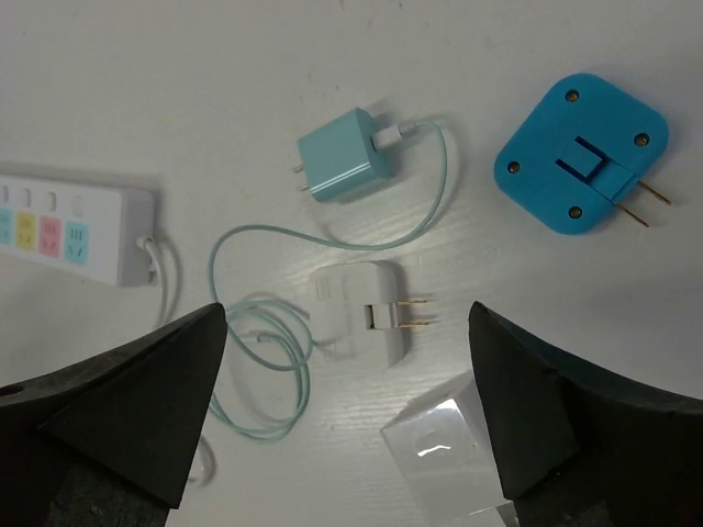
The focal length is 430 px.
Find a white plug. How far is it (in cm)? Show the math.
Position in the image: (353, 296)
Opposite edges: (367, 262), (367, 365)
Apparent size = 365 - 262 = 103 px
Actual size ≈ 6.0 cm
Distance from the camera = focal length × actual size / apparent size = 430 × 6.0 / 103 = 25.0 cm
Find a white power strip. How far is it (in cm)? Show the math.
Position in the image: (81, 230)
Opposite edges: (70, 271), (80, 183)
Apparent size = √((80 - 70)² + (271 - 183)²) = 89 px
Actual size ≈ 7.5 cm
Distance from the camera = focal length × actual size / apparent size = 430 × 7.5 / 89 = 36.2 cm
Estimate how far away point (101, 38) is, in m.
0.379
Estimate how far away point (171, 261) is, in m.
0.349
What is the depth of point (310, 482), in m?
0.294
